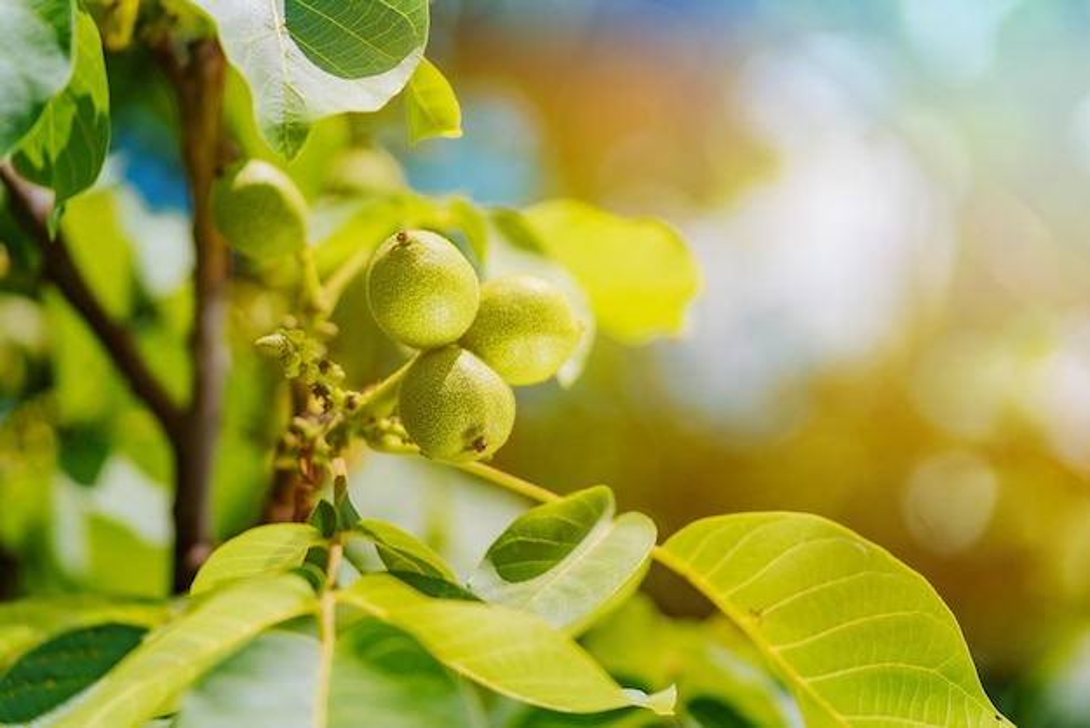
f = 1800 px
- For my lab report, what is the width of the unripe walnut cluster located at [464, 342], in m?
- 0.064 m
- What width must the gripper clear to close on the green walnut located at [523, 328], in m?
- 0.030 m
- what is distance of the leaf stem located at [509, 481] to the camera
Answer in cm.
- 55.3 cm
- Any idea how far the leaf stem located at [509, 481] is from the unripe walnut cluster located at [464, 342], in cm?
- 5.4 cm
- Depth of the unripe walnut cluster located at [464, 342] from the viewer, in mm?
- 523 mm
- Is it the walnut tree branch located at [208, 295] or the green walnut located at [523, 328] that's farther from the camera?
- the walnut tree branch
